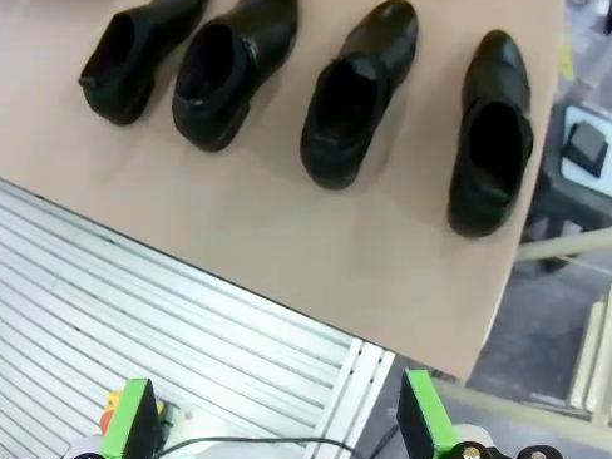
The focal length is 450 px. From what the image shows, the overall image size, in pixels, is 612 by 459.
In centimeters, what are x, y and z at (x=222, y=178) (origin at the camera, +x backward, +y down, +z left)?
(-53.6, -6.1, 9.9)

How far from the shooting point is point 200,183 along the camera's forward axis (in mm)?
538

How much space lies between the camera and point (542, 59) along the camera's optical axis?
1.751ft

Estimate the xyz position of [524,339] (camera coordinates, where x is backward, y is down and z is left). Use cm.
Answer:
(-129.4, 33.5, -69.4)

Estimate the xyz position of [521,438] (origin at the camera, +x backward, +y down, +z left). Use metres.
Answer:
(-1.239, 0.653, -0.701)

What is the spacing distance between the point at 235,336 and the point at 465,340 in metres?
0.32

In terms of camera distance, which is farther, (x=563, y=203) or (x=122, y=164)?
(x=563, y=203)

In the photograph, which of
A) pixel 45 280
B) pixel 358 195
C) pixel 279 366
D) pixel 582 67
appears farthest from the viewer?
pixel 582 67

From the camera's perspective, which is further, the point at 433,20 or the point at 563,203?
the point at 563,203

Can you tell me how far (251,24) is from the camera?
1.657 feet

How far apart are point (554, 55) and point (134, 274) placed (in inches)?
27.26

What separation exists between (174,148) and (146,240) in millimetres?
121

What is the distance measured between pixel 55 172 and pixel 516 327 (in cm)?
131.0

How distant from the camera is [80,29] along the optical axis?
2.042 ft

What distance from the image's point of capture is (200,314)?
63.6 cm

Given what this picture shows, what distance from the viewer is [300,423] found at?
587 mm

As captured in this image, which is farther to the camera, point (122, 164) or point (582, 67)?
point (582, 67)

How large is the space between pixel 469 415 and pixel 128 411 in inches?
54.98

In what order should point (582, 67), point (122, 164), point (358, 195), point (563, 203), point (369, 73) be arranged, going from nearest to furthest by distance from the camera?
point (369, 73) → point (358, 195) → point (122, 164) → point (563, 203) → point (582, 67)

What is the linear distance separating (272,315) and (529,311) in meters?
1.03

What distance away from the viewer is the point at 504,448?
123.5 centimetres

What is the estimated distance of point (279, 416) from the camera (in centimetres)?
59.2

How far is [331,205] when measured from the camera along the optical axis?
516mm
